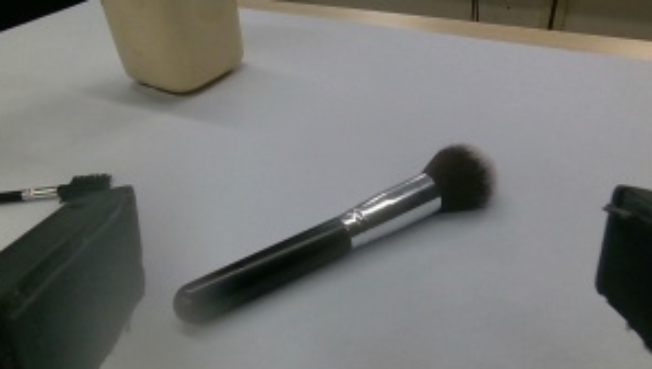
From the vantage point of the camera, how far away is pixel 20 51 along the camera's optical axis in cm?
48.7

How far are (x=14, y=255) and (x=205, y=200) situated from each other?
0.652 ft

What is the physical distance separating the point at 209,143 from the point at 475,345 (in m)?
0.205

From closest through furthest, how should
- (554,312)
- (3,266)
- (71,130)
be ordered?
(3,266), (554,312), (71,130)

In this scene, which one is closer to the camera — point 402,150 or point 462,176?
point 462,176

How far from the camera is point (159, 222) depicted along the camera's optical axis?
0.252m

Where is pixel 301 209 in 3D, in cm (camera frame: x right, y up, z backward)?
(-1.3, -1.3, -25.2)

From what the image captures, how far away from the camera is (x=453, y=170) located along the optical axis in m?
0.234

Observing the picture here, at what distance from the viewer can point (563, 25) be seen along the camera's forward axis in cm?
138.0

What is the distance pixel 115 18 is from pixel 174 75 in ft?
0.196

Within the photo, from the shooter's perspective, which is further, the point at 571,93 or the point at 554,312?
the point at 571,93

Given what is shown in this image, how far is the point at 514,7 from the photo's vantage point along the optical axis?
139.7 cm

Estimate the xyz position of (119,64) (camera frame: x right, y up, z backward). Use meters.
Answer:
(-0.190, 0.111, -0.436)

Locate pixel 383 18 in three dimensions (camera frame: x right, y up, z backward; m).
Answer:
(0.065, 0.189, -0.537)

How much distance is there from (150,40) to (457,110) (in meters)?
0.226

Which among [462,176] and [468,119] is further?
[468,119]

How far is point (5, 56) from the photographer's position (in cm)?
48.2

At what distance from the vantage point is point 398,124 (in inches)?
12.34

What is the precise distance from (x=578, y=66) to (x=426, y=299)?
261 mm

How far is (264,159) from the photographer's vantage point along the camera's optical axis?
29.2 cm

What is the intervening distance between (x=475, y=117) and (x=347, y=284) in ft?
0.530

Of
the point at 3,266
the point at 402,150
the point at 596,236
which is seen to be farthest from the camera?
the point at 402,150

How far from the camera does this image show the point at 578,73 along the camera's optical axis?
0.353m
